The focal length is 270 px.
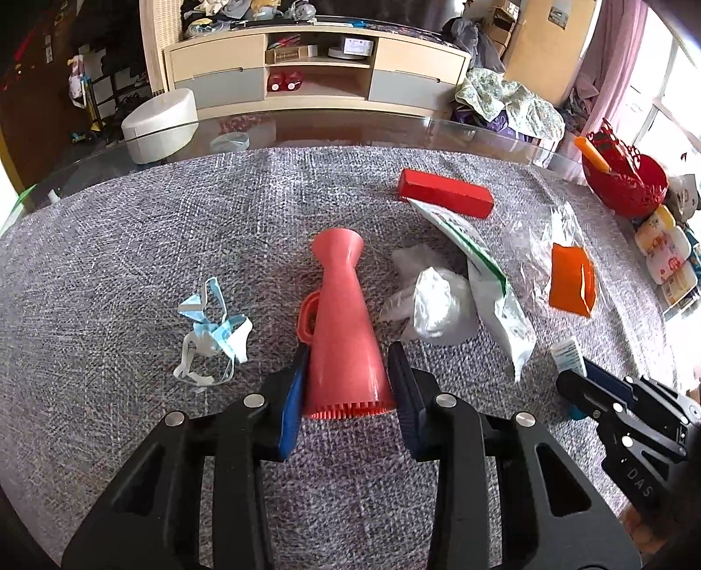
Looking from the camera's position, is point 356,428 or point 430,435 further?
point 356,428

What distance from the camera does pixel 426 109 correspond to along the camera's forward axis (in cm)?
118.2

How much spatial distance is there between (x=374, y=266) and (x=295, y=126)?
8.31 inches

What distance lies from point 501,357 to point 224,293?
0.163 metres

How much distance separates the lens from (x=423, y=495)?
3.67 inches

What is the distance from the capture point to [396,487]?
0.095 m

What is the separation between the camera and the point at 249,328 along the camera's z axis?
103 mm

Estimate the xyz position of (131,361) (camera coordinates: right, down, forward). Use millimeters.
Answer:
(-121, 44, 107)

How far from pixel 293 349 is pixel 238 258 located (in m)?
0.066

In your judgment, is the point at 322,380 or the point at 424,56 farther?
the point at 424,56

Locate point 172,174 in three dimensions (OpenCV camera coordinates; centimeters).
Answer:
(-16.4, -9.9, 19.3)

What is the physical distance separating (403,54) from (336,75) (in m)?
0.452

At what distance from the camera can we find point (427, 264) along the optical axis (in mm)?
162

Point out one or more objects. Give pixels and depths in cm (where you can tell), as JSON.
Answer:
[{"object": "coral-pink plastic cone-shaped vase", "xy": [344, 324], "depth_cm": 10.6}, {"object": "grey woven table cover", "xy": [131, 245], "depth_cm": 14.7}, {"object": "scrunched clear plastic bag", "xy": [432, 307]}]

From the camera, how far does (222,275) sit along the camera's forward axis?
5.68 inches

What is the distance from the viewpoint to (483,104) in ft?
3.423

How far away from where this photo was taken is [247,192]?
183mm

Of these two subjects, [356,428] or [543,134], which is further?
[543,134]
